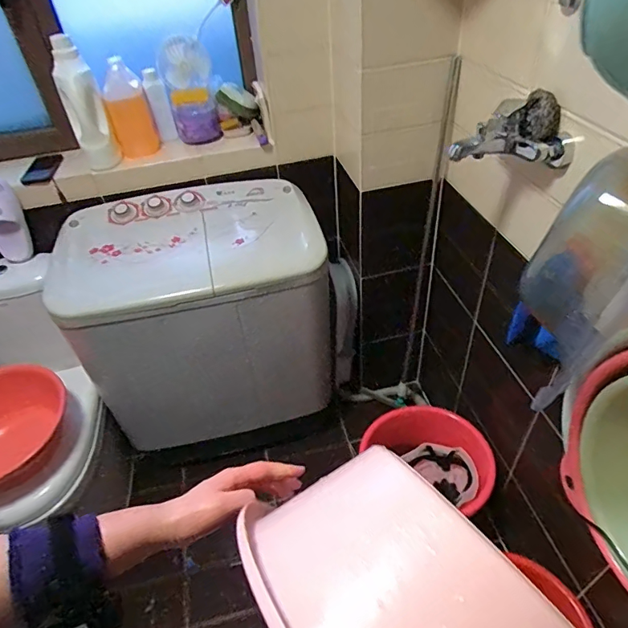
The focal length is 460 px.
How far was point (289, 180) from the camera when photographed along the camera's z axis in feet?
4.87

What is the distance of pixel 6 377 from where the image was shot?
4.343 feet

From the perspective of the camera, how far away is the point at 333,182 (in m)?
1.51

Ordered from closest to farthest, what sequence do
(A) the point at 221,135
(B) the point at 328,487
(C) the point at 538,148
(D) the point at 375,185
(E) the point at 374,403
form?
1. (B) the point at 328,487
2. (C) the point at 538,148
3. (D) the point at 375,185
4. (A) the point at 221,135
5. (E) the point at 374,403

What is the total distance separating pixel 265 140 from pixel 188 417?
3.018 ft

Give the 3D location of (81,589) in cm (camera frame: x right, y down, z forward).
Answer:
(-22.2, 26.2, 44.0)

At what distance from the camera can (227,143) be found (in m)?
1.42

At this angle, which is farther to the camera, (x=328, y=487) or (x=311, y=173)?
(x=311, y=173)

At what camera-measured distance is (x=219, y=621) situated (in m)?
1.32

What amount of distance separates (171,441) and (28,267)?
722 millimetres

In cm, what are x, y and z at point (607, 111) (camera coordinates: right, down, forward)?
(54.2, -37.4, 85.0)

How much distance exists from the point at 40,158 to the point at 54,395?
31.56 inches

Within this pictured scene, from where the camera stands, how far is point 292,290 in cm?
123.4

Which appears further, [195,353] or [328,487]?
[195,353]

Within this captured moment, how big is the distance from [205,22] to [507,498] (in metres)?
1.58

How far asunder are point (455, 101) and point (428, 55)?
0.12 m

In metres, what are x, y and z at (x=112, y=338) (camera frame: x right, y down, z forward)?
(-0.539, 0.065, 1.230)

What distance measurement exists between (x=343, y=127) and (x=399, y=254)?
1.371 ft

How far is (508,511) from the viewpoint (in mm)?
1278

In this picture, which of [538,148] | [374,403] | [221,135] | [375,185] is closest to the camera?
[538,148]

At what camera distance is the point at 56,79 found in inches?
49.05

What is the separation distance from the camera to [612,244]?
29.58 inches

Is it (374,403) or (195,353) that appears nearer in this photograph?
(195,353)
